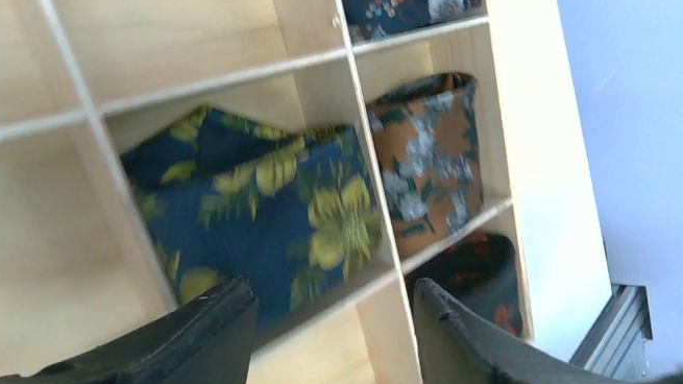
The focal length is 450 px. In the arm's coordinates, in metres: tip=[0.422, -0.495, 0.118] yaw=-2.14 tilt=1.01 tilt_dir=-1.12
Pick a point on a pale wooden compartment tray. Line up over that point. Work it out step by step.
Pale wooden compartment tray: pixel (58, 64)
Where the gripper would land: (289, 274)
Gap right in the image ≈ -0.068 m
Gap up in the image ≈ 0.071 m
Image right, in the arm's axes = (cos(yaw), sin(yaw)) = (cos(-2.14), sin(-2.14)) = (-0.539, -0.842)
Image up, in the arm's axes = (-sin(yaw), cos(yaw)) = (0.842, -0.539)
Move = gap right * image right + gap up * image up = -0.068 * (-0.539, -0.842) + 0.071 * (0.842, -0.539) = (0.096, 0.019) m
Target = tip + move = (0.422, -0.495) + (0.096, 0.019) = (0.518, -0.476) m
Length of the move = sqrt(0.096^2 + 0.019^2) = 0.098 m
Lined up to begin with (within 0.02 m)? 0.098 >= 0.02, so no
